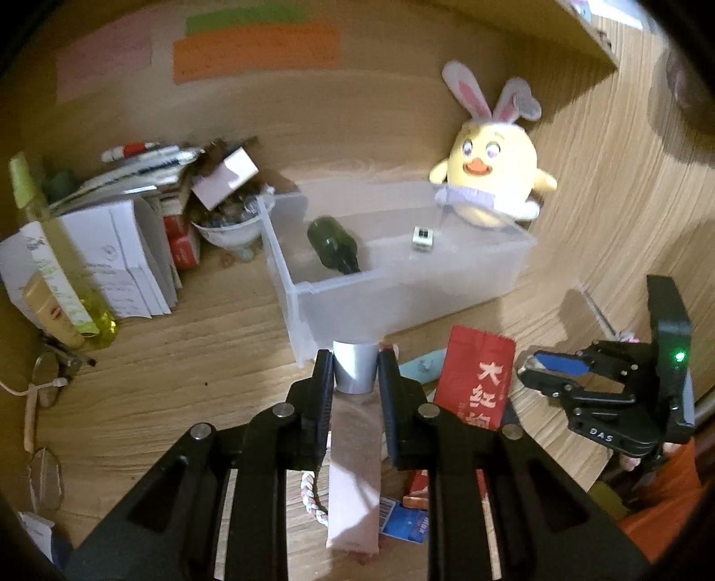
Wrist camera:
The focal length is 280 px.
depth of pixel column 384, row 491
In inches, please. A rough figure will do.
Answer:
Approximately 6 in.
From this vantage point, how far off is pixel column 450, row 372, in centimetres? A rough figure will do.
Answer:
Approximately 18 cm.
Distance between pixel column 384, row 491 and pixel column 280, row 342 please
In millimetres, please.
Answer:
Approximately 153 mm.
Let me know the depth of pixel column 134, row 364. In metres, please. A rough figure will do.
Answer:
Approximately 0.19 m.
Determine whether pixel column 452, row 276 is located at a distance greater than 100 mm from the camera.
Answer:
Yes.
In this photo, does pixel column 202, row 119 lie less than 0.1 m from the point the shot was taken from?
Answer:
No.
